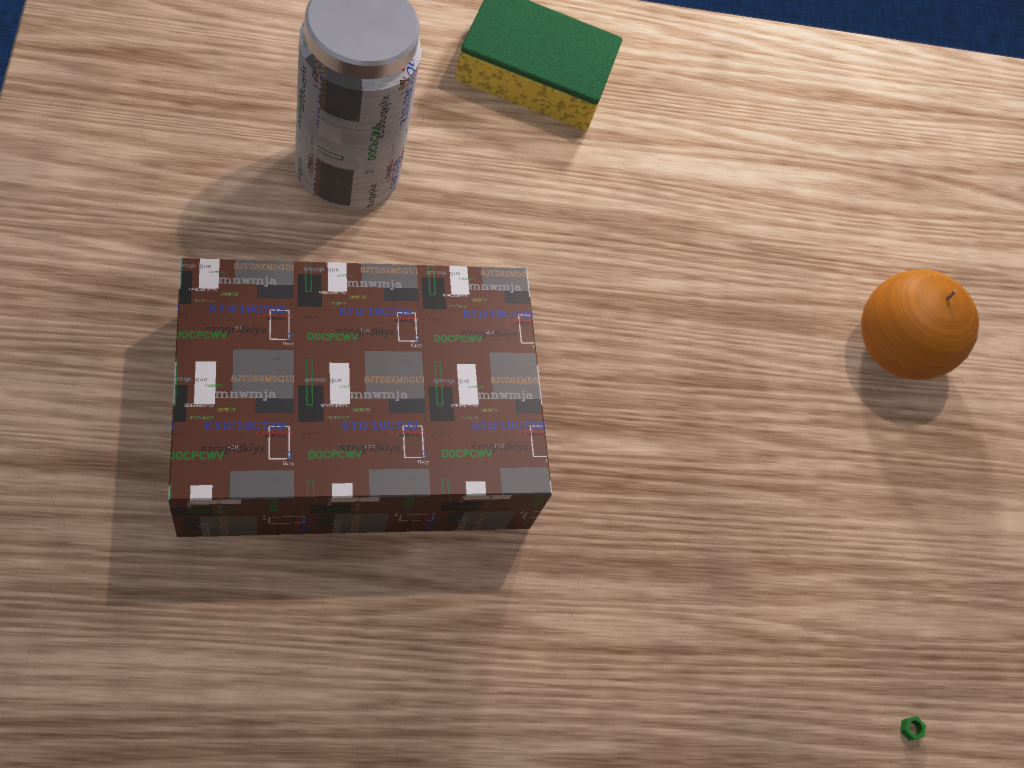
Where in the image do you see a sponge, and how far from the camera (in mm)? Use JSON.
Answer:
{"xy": [538, 59], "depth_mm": 816}

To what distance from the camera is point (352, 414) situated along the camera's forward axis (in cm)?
62.9

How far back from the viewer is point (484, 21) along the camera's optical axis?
82.2cm

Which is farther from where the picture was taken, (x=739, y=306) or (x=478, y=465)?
(x=739, y=306)

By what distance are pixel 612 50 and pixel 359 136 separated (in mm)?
247

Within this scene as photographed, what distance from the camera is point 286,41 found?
2.704ft

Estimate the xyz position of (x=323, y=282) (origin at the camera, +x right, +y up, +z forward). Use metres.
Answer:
(-0.115, 0.062, 0.664)

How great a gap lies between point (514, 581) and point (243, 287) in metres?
0.244

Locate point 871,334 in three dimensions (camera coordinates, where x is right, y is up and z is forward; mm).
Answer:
(254, 35, 766)

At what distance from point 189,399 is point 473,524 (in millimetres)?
185

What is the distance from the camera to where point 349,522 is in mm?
645

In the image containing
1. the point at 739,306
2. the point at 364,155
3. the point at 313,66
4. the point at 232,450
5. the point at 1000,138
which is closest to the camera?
the point at 232,450

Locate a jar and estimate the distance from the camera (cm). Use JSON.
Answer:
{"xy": [355, 98], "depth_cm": 66.0}

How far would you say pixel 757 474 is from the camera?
0.738 metres

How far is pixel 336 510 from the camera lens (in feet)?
2.047

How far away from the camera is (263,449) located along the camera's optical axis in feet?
1.996

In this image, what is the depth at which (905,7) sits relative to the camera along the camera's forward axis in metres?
2.414

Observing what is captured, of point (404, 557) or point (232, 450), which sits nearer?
point (232, 450)

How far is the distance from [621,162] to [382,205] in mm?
192
